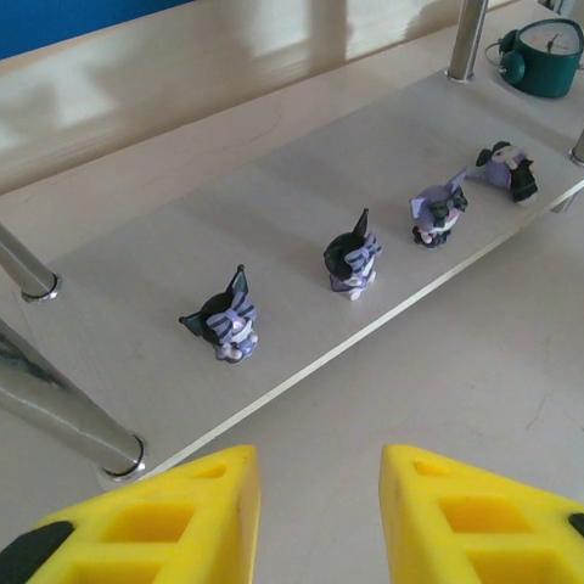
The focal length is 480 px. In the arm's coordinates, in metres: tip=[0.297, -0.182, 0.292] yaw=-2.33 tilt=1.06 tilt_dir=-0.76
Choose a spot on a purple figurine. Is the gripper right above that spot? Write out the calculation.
Purple figurine: at (225, 319)
Spot straight below the gripper: (322, 579)
Offset right in the picture ~ -0.057 m
Offset up in the picture ~ 0.130 m
Picture right, in the arm's axes = (cos(yaw), sin(yaw)) = (cos(-2.33), sin(-2.33)) = (-0.688, -0.725)
Picture up, in the arm's axes = (-sin(yaw), cos(yaw)) = (0.725, -0.688)
Move = offset right * picture right + offset up * picture up = -0.057 * (-0.688, -0.725) + 0.130 * (0.725, -0.688) = (0.133, -0.048) m
New position = tip + move = (0.297, -0.182) + (0.133, -0.048) = (0.430, -0.230) m
Distance to move = sqrt(0.133**2 + (-0.048)**2) = 0.141 m
Lined up (within 0.02 m)? 0.141 >= 0.02, so no
